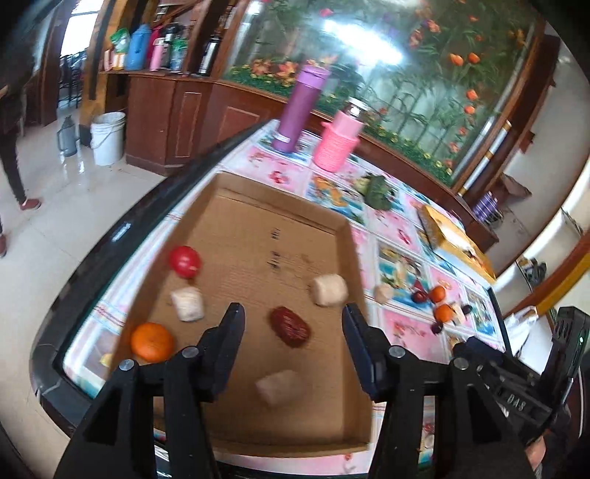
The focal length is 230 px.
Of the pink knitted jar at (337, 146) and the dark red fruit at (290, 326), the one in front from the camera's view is the dark red fruit.
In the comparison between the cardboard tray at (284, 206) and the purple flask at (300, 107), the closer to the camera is the cardboard tray.
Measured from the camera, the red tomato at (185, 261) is 0.194 m away.
